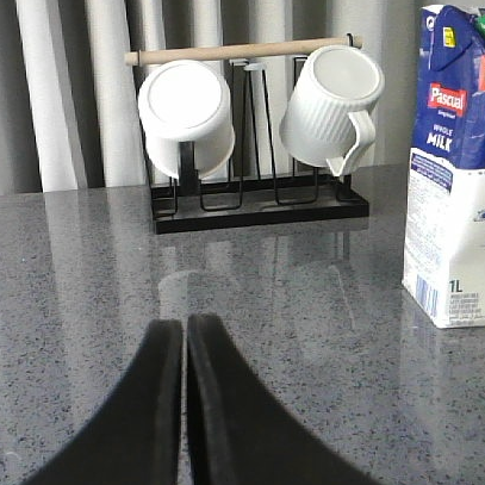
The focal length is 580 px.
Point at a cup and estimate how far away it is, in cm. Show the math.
Position in the image: (325, 126)
Opposite edges: (313, 165), (360, 50)
Size in the image = √((360 − 313)² + (165 − 50)²) = 124 px
Physical size ≈ 11.7 cm
Distance from the camera = focal length × physical size ÷ size in the image = 580 × 11.7 ÷ 124 = 54.7 cm
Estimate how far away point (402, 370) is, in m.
0.343
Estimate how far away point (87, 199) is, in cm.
71.3
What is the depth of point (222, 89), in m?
0.527
